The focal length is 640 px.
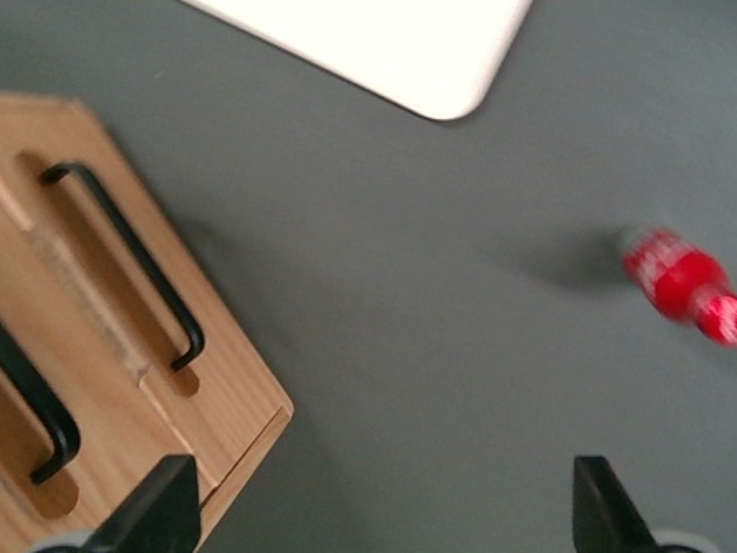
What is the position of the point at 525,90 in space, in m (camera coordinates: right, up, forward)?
(0.130, 0.154, 0.513)

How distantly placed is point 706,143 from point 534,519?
375 mm

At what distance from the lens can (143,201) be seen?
0.570 meters

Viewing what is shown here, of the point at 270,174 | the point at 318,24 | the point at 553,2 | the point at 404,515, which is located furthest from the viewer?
the point at 404,515

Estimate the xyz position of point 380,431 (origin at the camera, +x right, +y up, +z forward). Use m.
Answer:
(0.012, -0.146, 0.610)

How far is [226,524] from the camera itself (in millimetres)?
666

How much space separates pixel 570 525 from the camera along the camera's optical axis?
0.597 metres

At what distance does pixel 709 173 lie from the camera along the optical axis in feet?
1.645

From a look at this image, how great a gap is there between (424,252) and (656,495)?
311 millimetres

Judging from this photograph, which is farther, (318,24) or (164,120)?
(164,120)

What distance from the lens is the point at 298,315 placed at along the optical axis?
0.598m

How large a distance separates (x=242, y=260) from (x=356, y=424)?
0.187 m

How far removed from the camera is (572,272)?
0.541 m

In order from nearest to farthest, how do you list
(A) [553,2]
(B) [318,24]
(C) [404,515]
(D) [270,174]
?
(A) [553,2] < (B) [318,24] < (D) [270,174] < (C) [404,515]

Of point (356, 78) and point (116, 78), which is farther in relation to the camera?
point (116, 78)

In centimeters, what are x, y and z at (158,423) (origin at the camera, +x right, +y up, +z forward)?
(-13.9, -9.7, 43.9)

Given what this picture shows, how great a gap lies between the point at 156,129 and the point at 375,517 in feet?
1.374

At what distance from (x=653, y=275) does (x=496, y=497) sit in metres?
0.284

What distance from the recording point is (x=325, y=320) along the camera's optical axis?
59.4 centimetres

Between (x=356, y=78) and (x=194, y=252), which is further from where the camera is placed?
(x=194, y=252)

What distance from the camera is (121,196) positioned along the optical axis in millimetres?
541

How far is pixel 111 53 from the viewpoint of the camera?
570 mm

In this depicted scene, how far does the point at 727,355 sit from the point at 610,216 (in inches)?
6.37
